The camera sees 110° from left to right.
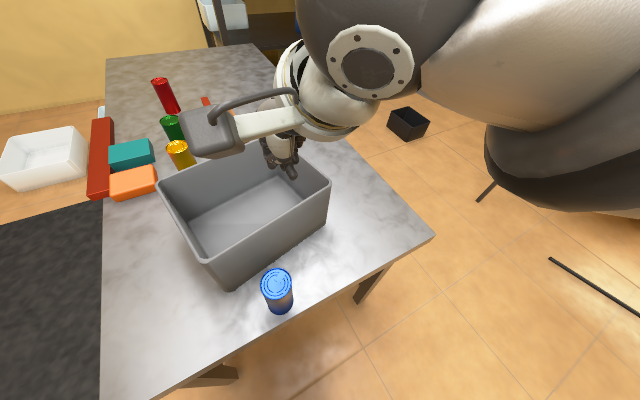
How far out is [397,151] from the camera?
2.207 meters

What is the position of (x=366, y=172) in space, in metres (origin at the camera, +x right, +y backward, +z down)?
(0.172, -0.836, -0.102)

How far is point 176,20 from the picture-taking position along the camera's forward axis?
2.280 metres

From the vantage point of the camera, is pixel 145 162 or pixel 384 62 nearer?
pixel 384 62

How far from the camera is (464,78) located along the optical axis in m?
0.072

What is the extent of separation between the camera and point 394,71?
0.077 meters

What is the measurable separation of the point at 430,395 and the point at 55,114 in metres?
3.762

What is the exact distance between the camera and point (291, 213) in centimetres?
49.4

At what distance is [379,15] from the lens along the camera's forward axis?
6.3cm

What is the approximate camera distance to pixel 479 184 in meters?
1.993

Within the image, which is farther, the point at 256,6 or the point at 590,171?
the point at 256,6

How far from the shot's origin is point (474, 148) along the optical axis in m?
2.320

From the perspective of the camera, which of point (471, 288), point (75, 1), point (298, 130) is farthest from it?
point (75, 1)

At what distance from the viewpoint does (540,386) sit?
1.120 meters

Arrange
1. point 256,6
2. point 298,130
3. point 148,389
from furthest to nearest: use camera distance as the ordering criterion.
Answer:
point 256,6 > point 148,389 > point 298,130

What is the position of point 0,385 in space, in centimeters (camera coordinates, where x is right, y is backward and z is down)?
(-139.3, -98.5, 80.9)

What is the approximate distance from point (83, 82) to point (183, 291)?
3.023 metres

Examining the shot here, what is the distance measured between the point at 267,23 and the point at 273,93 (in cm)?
280.0

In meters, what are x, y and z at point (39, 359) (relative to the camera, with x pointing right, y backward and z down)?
(-1.301, -1.048, 0.740)

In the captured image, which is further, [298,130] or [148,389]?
[148,389]

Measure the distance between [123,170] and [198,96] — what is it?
0.520 meters

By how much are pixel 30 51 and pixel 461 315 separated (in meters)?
3.931

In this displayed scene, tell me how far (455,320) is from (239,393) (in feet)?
3.878
